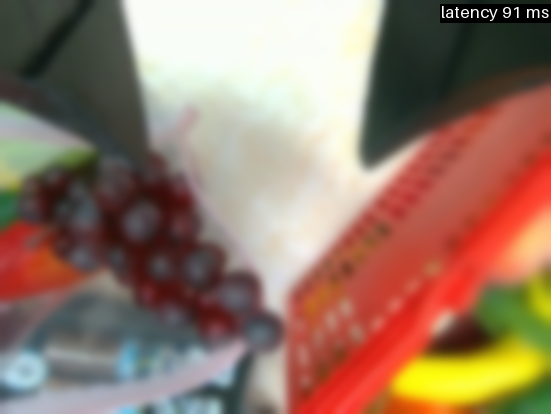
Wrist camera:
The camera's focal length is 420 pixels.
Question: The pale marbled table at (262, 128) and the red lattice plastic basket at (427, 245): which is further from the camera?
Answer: The pale marbled table.

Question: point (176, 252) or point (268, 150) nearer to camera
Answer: I'd say point (176, 252).

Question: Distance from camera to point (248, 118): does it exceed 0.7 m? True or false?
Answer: False.

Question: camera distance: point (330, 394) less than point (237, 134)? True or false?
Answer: True.

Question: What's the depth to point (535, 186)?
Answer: Depth: 0.202 m.

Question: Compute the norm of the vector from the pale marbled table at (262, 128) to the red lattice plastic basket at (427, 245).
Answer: 0.208 m

